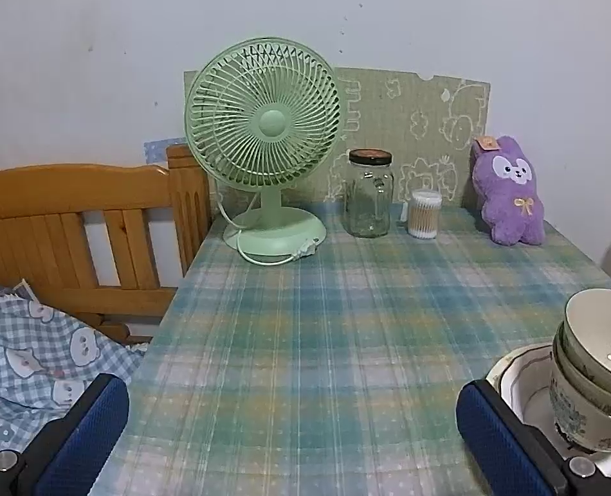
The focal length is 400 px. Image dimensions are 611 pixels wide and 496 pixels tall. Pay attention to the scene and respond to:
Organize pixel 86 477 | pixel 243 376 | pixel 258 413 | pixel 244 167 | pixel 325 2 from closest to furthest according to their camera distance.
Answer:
1. pixel 86 477
2. pixel 258 413
3. pixel 243 376
4. pixel 244 167
5. pixel 325 2

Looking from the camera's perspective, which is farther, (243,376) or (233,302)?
(233,302)

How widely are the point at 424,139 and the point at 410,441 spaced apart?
1.937 ft

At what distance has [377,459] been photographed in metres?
0.280

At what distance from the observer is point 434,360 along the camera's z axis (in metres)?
0.388

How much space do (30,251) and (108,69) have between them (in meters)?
0.474

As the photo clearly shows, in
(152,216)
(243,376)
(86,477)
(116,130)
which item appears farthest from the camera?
(152,216)

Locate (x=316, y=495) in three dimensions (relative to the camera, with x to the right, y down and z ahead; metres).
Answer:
(0.009, 0.182, 0.252)

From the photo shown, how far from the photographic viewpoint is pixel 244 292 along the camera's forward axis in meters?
0.508

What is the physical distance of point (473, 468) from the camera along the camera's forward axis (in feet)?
0.863

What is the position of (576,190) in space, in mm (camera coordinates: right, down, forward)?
(635, -140, 762)

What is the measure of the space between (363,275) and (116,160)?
548mm

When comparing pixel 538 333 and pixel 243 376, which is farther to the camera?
pixel 538 333

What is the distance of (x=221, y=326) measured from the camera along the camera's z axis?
44.0 centimetres

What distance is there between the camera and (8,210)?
74.0 centimetres

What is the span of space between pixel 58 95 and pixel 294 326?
685mm

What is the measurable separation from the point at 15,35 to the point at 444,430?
40.09 inches

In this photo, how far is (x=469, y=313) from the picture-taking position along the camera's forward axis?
1.518 feet

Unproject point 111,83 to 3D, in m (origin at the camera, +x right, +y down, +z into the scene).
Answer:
(-0.377, -0.328, 0.664)

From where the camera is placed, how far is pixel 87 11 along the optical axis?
1.949 ft

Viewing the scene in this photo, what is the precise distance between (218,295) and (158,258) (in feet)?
1.269

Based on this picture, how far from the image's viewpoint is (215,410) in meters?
0.325

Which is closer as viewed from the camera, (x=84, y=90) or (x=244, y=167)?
(x=244, y=167)
